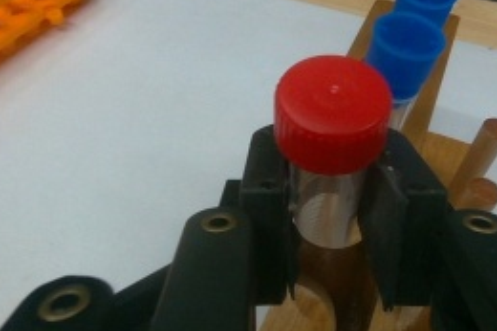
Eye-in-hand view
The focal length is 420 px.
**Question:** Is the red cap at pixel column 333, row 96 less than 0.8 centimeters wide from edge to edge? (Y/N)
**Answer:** N

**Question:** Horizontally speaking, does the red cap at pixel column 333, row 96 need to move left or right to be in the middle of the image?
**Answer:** left

